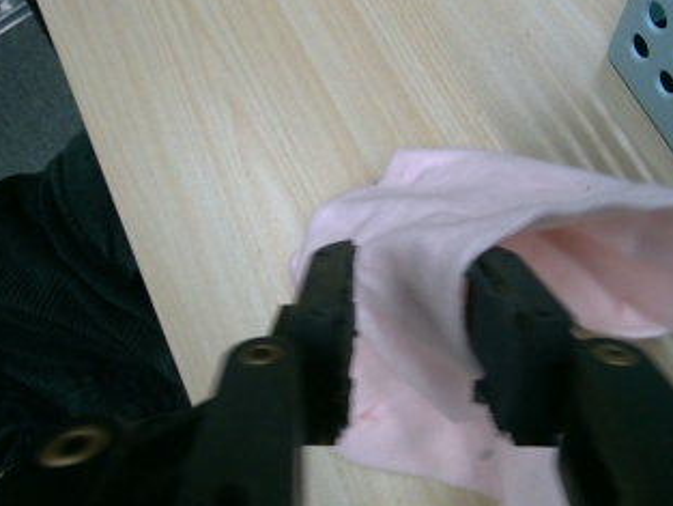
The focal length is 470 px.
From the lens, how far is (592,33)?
0.555ft

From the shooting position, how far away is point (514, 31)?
0.581 ft

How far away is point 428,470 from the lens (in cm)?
16.1

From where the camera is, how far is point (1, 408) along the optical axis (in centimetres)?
23.2

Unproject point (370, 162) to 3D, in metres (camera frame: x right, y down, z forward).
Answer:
(0.014, -0.036, 0.184)

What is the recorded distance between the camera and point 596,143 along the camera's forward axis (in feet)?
0.534

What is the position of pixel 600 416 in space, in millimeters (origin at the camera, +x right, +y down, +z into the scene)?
(33, 20, 56)

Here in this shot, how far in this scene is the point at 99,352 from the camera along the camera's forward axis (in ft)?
0.750

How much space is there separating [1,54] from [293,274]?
2.987ft

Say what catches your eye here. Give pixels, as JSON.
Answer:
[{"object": "pink sock", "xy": [517, 242]}]

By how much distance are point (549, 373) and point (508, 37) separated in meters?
0.153

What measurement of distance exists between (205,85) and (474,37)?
0.116 m

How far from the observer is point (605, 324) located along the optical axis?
0.147m

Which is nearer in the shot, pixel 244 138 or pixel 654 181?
pixel 654 181

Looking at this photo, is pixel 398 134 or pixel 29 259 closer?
pixel 398 134

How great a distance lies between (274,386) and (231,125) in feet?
0.528

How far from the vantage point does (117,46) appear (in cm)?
22.5

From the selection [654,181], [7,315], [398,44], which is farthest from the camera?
[7,315]
